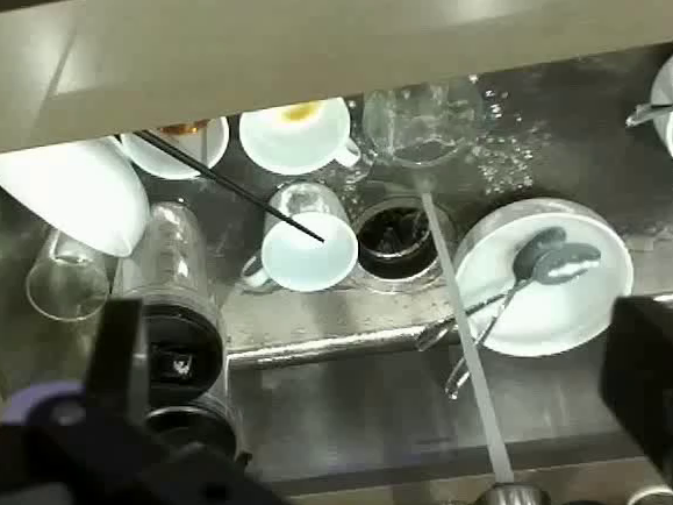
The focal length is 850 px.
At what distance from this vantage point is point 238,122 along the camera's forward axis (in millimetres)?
747

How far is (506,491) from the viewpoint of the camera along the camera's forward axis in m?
0.58

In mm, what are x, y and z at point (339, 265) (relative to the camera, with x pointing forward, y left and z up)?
(818, -1, -13)

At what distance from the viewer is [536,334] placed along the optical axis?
896mm

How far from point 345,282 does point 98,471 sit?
2.573 feet

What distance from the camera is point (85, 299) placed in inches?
30.86

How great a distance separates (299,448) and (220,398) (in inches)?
5.42

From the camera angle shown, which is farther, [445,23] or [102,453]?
[445,23]

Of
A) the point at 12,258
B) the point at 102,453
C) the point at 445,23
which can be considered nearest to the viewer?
the point at 102,453

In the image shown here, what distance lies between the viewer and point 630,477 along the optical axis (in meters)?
0.81

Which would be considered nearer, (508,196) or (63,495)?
(63,495)

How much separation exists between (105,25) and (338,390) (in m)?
0.50

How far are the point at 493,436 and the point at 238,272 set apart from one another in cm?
33.8

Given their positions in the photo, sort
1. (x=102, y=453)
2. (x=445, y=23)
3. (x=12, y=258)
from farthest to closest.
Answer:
1. (x=12, y=258)
2. (x=445, y=23)
3. (x=102, y=453)

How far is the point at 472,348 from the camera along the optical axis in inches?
27.35

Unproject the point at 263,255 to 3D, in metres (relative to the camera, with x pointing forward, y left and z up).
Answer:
(0.806, 0.071, -0.003)

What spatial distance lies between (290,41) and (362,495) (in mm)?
459

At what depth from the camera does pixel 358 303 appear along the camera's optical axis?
0.90 meters

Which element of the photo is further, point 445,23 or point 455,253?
point 455,253

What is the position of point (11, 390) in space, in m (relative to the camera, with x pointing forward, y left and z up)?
(0.699, 0.278, -0.118)

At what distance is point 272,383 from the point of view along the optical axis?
91.4 centimetres

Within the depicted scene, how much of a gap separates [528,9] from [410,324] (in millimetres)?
452

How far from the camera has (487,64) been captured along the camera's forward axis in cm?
54.6
